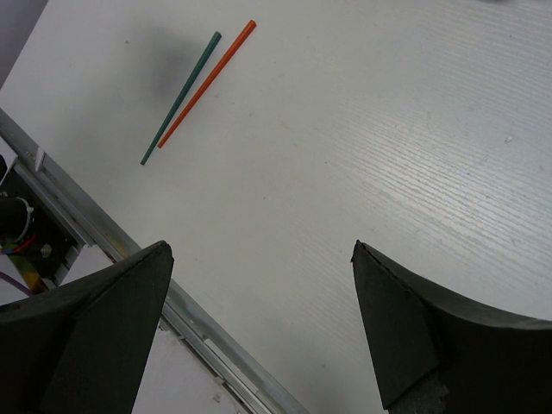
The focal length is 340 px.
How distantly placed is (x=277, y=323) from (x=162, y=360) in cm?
14.0

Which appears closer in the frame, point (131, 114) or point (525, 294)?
point (525, 294)

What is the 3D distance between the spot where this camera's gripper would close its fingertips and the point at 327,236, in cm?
17.5

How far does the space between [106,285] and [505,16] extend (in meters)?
0.362

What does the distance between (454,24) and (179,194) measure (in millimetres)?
326

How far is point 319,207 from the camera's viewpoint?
0.324 metres

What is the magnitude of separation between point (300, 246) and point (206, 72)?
246 millimetres

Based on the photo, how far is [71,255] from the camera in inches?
17.95

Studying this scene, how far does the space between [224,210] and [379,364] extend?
0.275 meters

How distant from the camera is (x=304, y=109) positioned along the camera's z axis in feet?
1.143

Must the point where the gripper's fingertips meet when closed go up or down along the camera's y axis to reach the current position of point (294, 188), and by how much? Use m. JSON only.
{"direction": "up", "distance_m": 0.040}

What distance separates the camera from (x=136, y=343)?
112mm

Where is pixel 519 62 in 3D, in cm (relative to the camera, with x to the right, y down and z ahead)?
(20.0, -12.3, 27.5)

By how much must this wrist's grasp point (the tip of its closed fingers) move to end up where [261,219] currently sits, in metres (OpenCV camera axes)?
(-0.009, -0.009, 0.198)

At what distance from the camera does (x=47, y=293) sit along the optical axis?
0.292 ft

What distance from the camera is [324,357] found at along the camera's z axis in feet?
0.979

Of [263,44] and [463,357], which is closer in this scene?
[463,357]

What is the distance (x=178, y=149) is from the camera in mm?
409

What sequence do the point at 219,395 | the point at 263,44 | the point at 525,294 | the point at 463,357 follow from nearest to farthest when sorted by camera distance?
the point at 463,357, the point at 525,294, the point at 219,395, the point at 263,44

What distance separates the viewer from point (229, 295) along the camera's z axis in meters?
0.348

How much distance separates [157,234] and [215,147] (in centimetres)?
12.4

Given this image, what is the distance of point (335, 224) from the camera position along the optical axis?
0.315 meters

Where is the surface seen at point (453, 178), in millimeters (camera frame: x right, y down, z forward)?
(148, -28, 281)

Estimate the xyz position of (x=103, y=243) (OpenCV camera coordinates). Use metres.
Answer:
(-0.229, 0.042, 0.443)

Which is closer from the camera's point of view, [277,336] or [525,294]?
[525,294]

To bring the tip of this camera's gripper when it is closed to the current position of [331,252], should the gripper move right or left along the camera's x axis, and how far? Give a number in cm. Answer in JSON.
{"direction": "right", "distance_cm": 5.7}

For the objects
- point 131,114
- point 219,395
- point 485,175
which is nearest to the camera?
point 485,175
